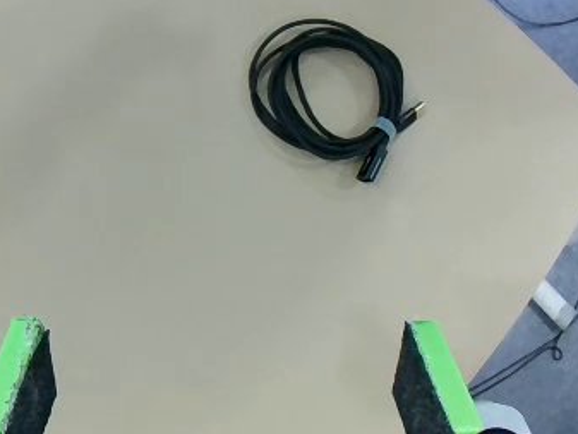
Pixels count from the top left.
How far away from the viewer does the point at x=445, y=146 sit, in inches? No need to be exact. 21 in.
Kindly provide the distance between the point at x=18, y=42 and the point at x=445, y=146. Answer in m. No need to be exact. 0.38 m.
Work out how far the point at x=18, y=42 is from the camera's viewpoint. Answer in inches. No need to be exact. 19 in.
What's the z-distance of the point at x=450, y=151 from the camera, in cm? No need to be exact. 53 cm.
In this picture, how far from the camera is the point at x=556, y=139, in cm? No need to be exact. 56 cm.
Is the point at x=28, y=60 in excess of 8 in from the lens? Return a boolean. True
